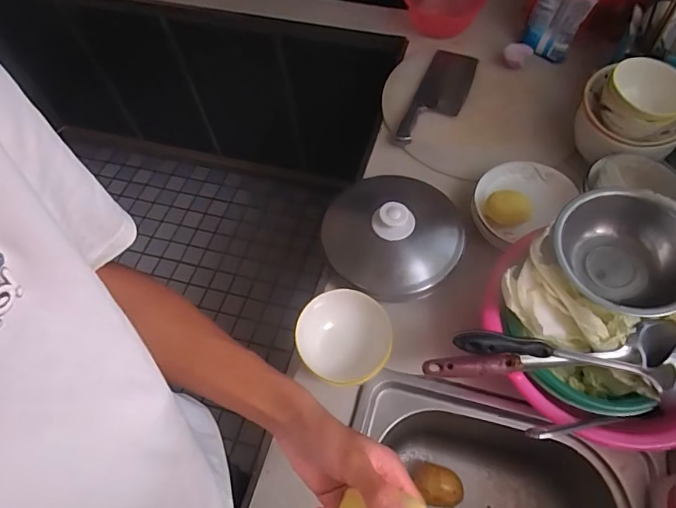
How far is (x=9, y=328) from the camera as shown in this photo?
260mm

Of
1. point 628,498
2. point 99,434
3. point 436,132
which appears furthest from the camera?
point 436,132

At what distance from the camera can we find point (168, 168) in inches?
72.90

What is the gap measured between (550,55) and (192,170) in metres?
1.38

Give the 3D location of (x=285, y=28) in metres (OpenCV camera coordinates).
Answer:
(-0.130, -0.571, 1.136)

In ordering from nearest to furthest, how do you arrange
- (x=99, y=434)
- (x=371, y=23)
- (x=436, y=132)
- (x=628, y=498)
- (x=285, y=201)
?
(x=99, y=434) < (x=628, y=498) < (x=436, y=132) < (x=371, y=23) < (x=285, y=201)

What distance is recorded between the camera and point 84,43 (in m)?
1.44

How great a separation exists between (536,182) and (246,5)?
86.1 centimetres

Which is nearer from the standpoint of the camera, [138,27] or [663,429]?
[663,429]

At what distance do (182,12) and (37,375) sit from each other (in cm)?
114.0

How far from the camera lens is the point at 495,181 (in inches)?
29.53

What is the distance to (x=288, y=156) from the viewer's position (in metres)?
1.74

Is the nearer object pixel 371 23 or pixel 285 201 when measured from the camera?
pixel 371 23

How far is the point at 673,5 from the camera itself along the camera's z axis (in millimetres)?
734

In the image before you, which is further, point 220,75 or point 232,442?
point 220,75

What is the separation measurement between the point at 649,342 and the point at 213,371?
53.4cm

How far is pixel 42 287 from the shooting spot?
0.902 feet

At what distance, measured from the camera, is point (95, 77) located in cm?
154.2

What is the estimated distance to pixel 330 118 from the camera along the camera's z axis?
147.9cm

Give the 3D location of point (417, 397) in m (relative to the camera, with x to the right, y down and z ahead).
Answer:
(0.117, 0.210, 0.643)

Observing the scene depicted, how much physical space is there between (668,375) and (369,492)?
1.320ft

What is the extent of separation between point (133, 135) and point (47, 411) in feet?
5.45

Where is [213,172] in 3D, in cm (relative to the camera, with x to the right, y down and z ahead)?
(-49.7, -32.7, 181.9)
